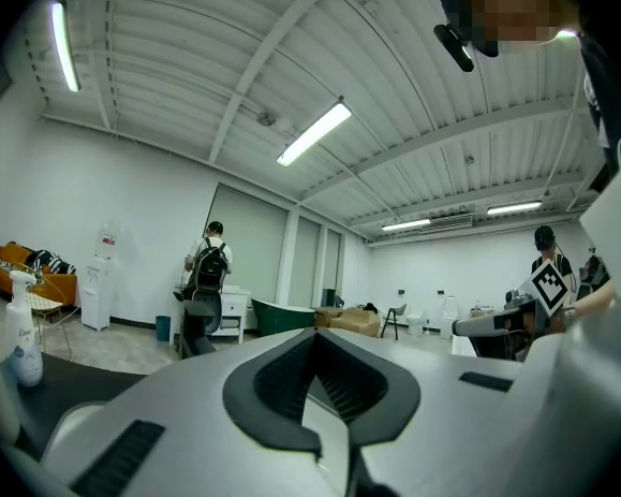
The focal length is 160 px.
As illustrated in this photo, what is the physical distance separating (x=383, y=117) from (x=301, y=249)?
2.92 metres

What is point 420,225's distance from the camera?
382.1 centimetres

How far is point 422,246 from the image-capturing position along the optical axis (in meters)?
3.98

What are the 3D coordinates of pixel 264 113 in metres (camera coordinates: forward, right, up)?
(1.385, -0.492, 1.432)

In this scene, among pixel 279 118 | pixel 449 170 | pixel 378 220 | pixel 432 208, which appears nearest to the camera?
pixel 279 118

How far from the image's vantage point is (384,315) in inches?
141.71

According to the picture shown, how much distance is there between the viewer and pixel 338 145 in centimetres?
210.6

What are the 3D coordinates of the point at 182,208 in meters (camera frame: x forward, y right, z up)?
(2.154, -2.029, 0.632)

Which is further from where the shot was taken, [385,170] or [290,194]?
[290,194]

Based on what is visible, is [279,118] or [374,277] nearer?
[279,118]

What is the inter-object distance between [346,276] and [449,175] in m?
3.30

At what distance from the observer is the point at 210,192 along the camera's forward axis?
247.3cm

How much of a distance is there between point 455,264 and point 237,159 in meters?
5.38

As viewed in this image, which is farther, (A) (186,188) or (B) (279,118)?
(A) (186,188)

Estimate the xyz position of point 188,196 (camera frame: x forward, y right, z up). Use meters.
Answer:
(2.217, -1.996, 0.841)

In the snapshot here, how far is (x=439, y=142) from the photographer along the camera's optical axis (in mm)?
1458

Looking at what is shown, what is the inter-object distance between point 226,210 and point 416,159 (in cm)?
329.3

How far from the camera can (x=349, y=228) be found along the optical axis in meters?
4.34

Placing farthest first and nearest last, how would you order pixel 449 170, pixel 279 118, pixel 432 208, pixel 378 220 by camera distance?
pixel 378 220
pixel 432 208
pixel 449 170
pixel 279 118

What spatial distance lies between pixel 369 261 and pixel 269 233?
3.43m

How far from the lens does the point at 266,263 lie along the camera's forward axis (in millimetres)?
3147

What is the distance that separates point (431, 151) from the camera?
6.021ft

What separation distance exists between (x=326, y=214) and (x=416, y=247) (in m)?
2.73
